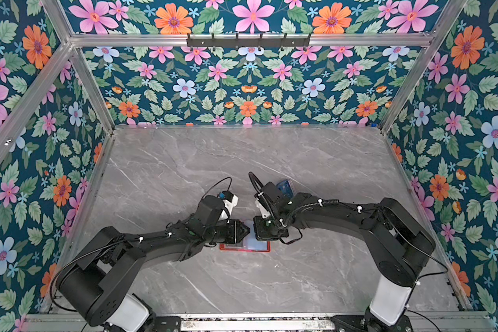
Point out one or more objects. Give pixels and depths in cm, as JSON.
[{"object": "metal hook rail", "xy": [284, 43], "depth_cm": 93.2}]
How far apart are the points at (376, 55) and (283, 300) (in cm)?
86.8
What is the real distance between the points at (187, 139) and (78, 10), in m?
0.571
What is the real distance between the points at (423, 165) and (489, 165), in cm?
26.4
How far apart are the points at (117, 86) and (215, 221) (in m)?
0.699
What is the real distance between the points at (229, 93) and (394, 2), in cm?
61.6
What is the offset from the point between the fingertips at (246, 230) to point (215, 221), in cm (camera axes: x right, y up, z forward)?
-8.7, 6.4, -15.2
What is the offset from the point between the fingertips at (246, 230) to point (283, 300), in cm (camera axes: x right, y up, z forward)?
10.1, -17.8, -7.3
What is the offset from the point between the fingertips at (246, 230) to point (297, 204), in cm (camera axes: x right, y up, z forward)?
11.1, 11.7, -20.6
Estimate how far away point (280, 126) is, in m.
1.255
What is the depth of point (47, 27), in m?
0.877
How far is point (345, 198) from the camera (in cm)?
101.6
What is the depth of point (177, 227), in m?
0.674
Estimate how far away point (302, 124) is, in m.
1.255
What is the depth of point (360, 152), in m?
1.148
